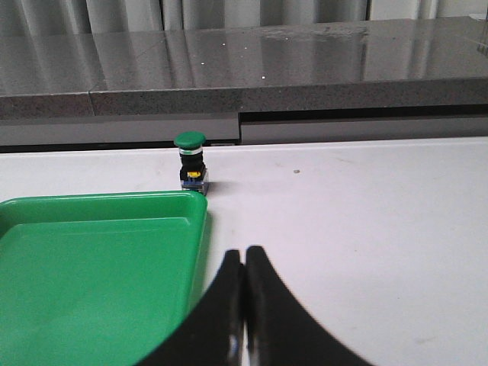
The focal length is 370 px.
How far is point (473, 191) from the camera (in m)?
0.459
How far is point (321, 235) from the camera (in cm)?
40.2
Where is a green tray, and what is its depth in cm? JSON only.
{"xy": [97, 267], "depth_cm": 37.5}
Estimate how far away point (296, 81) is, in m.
0.573
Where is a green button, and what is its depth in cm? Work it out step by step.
Pixel: (191, 140)
Edges: (174, 140), (205, 140)
Span in the image = 205 - 174 = 31 px
Actual span ~ 3.8 cm
Depth = focal length * actual span / span in the image = 370 * 3.8 / 31 = 45.4 cm
